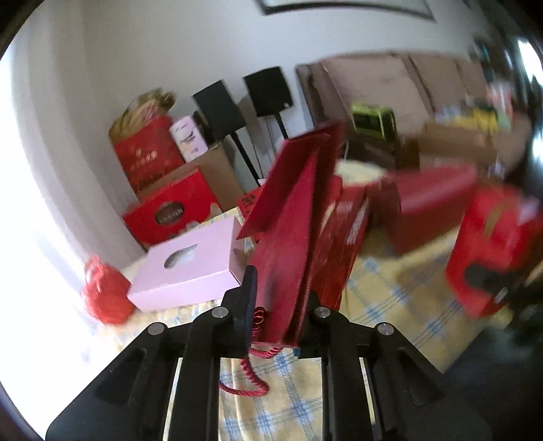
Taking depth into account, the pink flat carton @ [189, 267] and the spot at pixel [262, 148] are 974 millimetres apart.
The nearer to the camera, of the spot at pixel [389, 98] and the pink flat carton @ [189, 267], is the pink flat carton @ [189, 267].
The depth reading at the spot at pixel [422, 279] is 150 millimetres.
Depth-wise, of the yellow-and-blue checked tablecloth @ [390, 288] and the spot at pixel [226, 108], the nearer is the yellow-and-blue checked tablecloth @ [390, 288].
